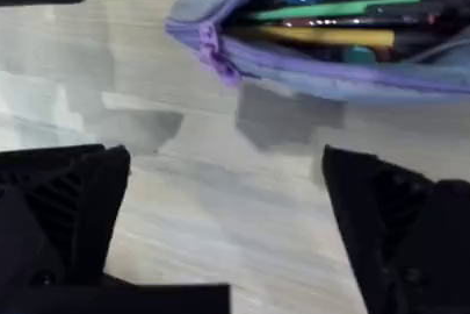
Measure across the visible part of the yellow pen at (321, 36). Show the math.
True size ≈ 8.5 cm
Edge pixels: (258, 34), (393, 39)
Apparent size = √((393 - 258)² + (39 - 34)²) = 135 px
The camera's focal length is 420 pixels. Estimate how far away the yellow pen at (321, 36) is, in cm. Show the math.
Depth = focal length × true size / apparent size = 420 × 8.5 / 135 = 26.4 cm
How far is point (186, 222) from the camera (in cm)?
39.5
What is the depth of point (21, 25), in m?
0.416
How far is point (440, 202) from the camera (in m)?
0.119
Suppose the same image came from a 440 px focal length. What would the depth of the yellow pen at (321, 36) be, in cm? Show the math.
Depth = focal length × true size / apparent size = 440 × 8.5 / 135 = 27.7 cm
